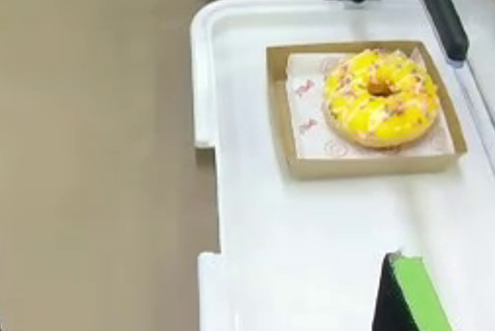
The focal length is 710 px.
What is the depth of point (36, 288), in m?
0.486
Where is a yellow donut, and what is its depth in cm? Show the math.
Location: (382, 102)
Edges: (325, 98), (439, 98)
Size in pixels = 439 - 325 = 114 px
Physical size ≈ 9.4 cm
Depth = focal length × physical size / size in pixels = 710 × 9.4 / 114 = 58.5 cm
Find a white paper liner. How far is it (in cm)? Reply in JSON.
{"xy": [317, 141], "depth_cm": 55.7}
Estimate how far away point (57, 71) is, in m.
0.649
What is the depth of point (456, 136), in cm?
52.6
